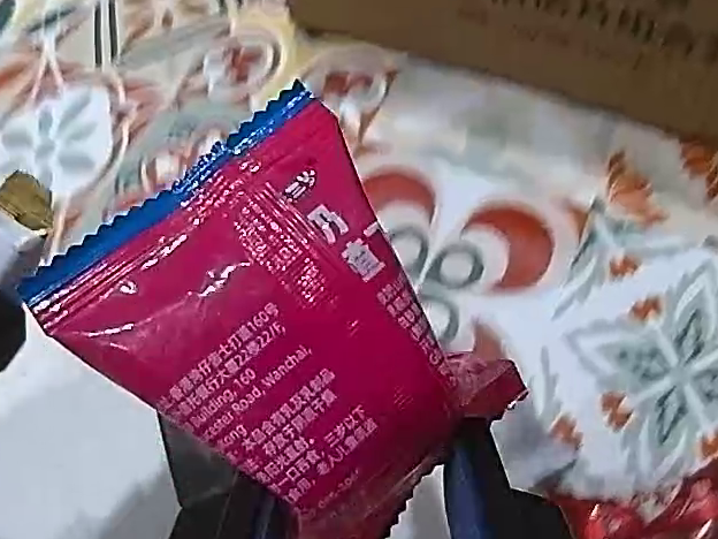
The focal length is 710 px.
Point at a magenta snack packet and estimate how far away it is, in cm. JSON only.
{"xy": [252, 300], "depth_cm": 9.5}
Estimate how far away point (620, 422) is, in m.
0.20
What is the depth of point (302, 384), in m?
0.10
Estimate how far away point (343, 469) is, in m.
0.10
